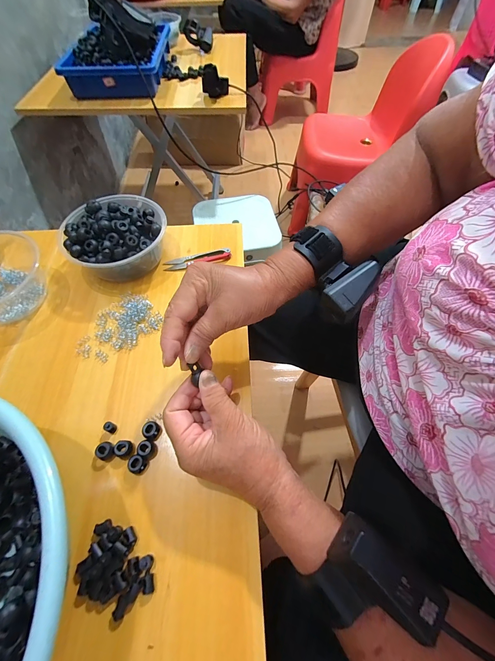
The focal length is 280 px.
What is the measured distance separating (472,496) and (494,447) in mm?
43

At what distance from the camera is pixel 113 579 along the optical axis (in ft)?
0.760

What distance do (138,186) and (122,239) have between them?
4.110 ft

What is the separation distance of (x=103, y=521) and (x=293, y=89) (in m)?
2.475

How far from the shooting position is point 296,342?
47.4 cm

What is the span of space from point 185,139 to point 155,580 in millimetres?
1345

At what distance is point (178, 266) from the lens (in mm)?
419

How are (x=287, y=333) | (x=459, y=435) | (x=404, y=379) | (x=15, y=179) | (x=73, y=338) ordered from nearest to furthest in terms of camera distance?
(x=459, y=435)
(x=404, y=379)
(x=73, y=338)
(x=287, y=333)
(x=15, y=179)

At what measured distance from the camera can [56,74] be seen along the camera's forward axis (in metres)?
0.683

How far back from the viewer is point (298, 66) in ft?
4.808

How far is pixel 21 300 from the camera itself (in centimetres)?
38.1

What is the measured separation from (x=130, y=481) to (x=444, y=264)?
1.081 ft

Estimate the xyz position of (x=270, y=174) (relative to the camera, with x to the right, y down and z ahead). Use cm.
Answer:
(11.3, -75.4, 133.7)

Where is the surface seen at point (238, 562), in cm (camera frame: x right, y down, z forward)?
(-0.8, 20.4, 24.3)

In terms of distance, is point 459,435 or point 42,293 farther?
point 42,293

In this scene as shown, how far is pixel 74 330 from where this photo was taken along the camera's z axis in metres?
0.365

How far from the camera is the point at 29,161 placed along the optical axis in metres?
0.796

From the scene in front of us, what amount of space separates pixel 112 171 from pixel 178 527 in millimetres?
1593

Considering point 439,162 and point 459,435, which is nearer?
point 459,435

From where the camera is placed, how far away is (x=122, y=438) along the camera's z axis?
29.6cm

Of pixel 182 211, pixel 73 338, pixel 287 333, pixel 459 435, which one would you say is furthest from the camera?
pixel 182 211

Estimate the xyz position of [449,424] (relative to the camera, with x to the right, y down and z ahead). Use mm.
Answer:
(137, 64, 187)
